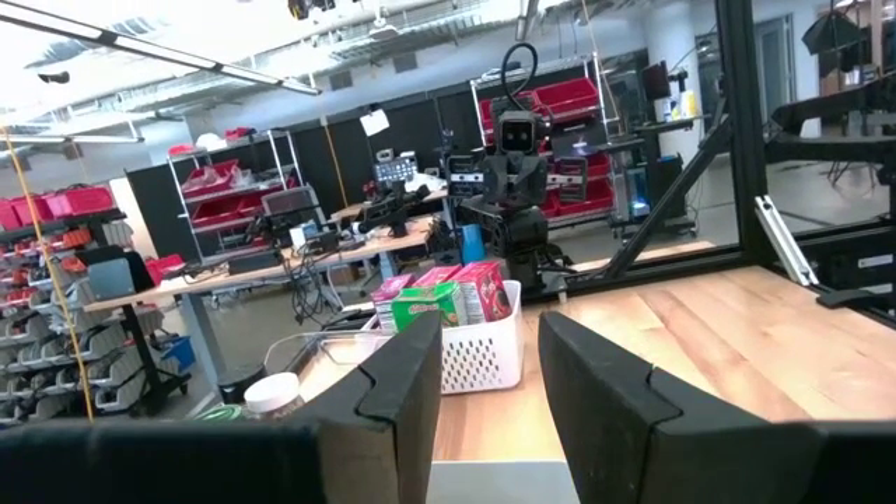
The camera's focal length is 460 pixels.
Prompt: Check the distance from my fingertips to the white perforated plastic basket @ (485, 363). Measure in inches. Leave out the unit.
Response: 16.1

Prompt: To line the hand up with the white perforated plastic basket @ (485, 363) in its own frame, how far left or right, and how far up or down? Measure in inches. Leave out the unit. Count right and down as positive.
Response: 1.0, 9.0

